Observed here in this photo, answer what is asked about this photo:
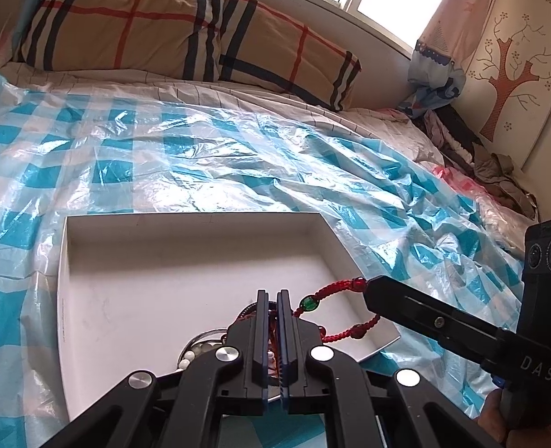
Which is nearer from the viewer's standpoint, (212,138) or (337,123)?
(212,138)

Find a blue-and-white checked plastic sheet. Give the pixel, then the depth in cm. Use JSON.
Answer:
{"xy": [97, 160], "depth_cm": 33.7}

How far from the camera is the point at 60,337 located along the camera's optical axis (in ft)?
0.430

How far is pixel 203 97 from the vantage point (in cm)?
64.2

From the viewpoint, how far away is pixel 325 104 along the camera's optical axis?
0.985m

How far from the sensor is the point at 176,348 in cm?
19.5

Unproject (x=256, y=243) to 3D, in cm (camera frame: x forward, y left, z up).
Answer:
(32.1, 2.1, -2.2)

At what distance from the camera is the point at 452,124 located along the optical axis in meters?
1.181

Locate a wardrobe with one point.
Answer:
(550, 69)

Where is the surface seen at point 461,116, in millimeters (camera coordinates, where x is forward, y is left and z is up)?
(1368, -1165, 671)

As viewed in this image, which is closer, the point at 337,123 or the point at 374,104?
the point at 337,123

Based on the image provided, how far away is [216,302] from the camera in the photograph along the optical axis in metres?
0.243

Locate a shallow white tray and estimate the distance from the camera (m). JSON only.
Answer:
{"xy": [179, 278], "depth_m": 0.247}

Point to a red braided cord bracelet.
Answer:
[337,284]

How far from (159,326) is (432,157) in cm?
118.6

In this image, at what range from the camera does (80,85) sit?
506mm

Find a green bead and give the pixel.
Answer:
(308,304)

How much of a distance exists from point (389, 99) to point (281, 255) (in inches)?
50.77

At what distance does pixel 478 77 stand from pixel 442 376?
5.949 feet

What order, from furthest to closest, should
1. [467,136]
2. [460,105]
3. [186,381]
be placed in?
[460,105] > [467,136] > [186,381]

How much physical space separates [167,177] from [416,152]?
0.931m

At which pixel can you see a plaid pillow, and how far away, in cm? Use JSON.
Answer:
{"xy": [161, 24], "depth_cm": 58.4}

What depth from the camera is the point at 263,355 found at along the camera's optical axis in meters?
0.078
